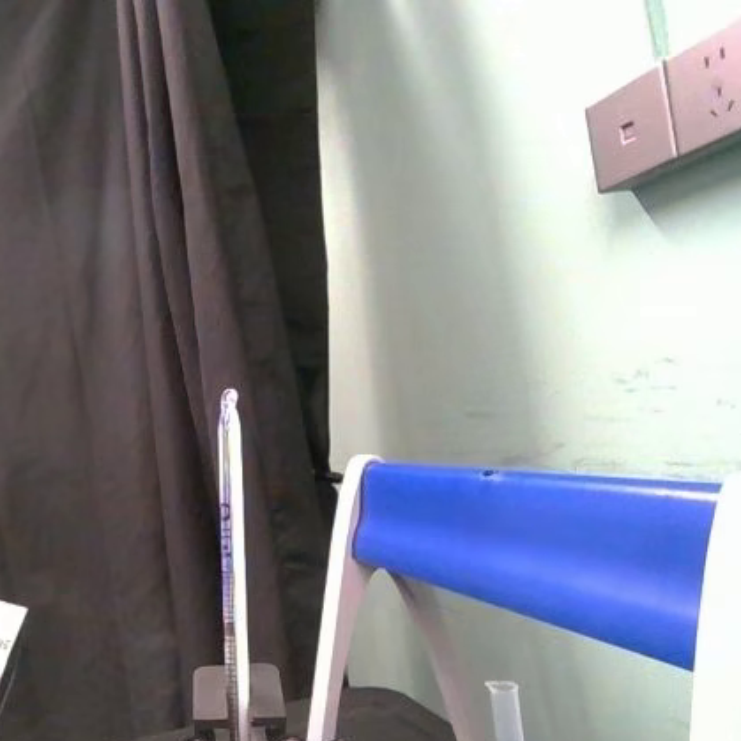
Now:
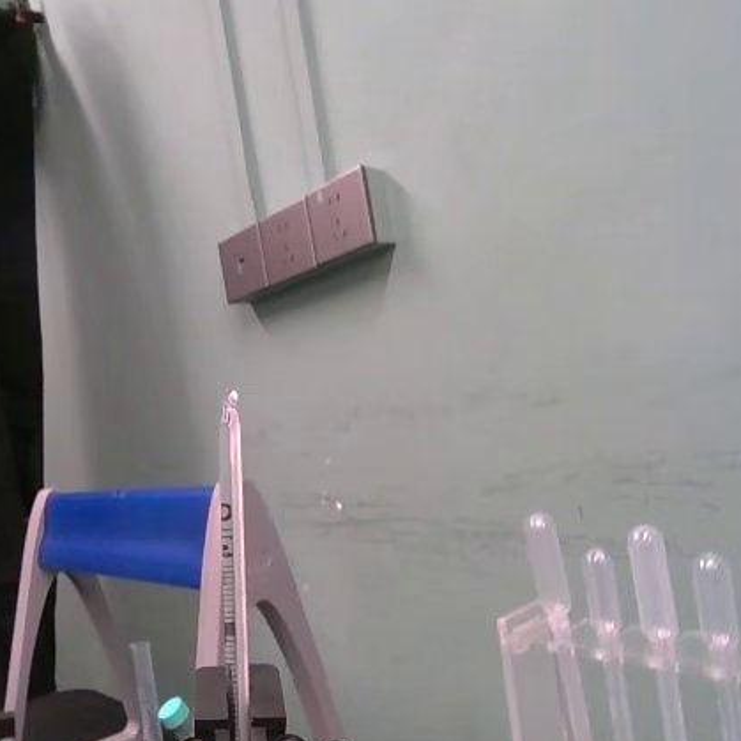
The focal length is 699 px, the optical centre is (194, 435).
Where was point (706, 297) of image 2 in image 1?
out of view
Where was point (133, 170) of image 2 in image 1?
[447, 34]
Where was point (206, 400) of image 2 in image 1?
[549, 325]
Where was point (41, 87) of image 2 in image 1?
out of view
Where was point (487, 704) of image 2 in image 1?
out of view
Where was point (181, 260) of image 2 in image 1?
[517, 144]
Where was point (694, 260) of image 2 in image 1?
out of view
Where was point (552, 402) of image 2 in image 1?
out of view
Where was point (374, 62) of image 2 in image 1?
out of view
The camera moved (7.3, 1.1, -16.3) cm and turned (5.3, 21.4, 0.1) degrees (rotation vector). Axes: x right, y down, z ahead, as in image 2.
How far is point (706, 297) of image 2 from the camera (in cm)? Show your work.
Match in image 1: out of view, so can't triangulate
Depth by eye ≈ 54.3 cm
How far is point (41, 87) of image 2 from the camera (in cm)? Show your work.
Match in image 1: out of view, so can't triangulate
Depth by eye ≈ 140.6 cm
